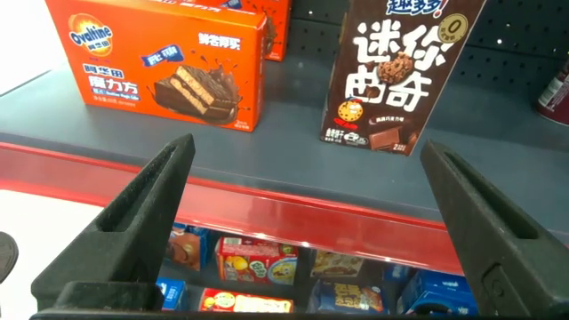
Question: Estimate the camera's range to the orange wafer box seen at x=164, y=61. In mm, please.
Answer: 246 mm.

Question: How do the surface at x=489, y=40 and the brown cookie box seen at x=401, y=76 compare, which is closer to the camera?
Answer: The brown cookie box seen at x=401, y=76 is nearer.

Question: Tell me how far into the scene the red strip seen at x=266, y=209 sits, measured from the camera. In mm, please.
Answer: Roughly 228 mm from the viewpoint.

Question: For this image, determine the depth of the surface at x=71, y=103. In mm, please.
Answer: It's roughly 291 mm from the lens.

